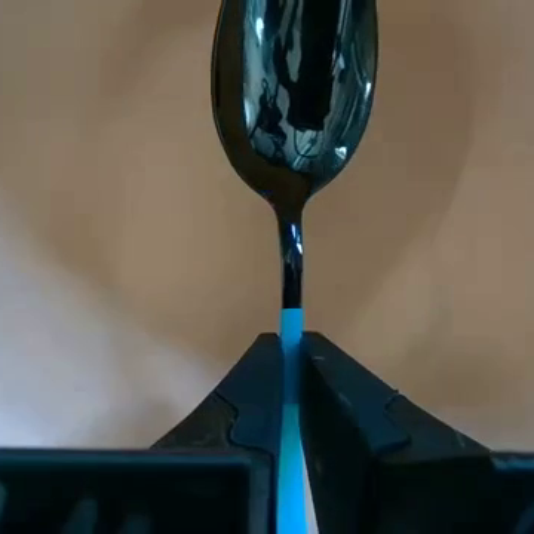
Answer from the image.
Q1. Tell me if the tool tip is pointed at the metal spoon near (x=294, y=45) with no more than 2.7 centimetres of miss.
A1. Nope

